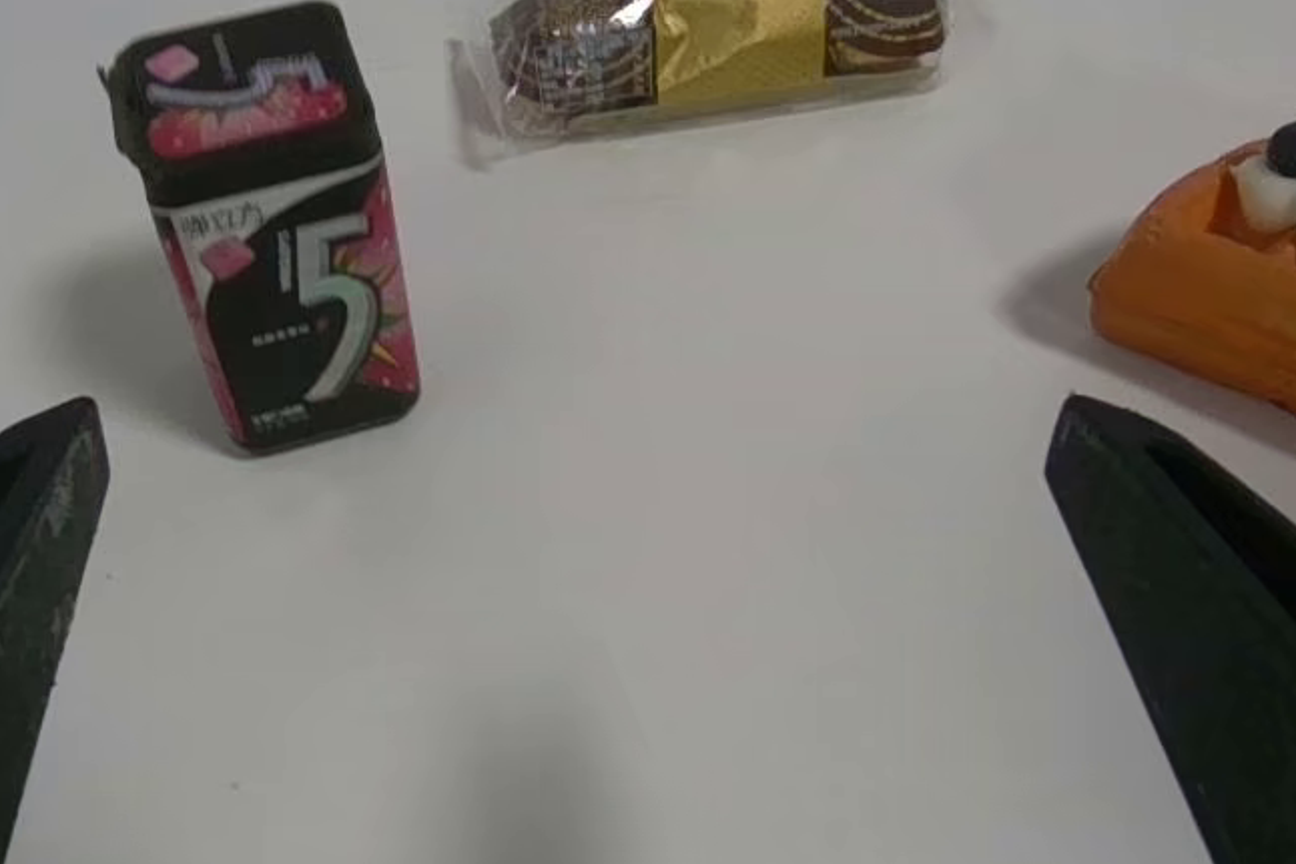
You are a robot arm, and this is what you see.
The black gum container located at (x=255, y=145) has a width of 40 mm.
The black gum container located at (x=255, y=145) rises 80 mm from the table.
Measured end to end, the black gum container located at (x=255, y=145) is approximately 83 mm.
